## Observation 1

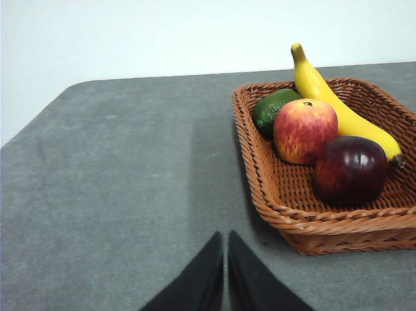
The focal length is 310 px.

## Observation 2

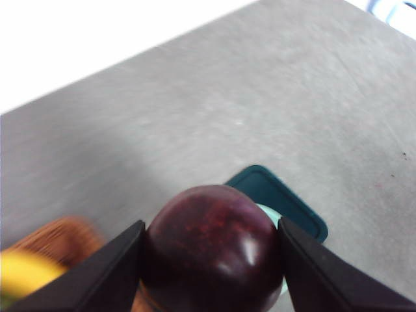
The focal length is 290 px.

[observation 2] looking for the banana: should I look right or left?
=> left
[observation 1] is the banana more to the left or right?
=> right
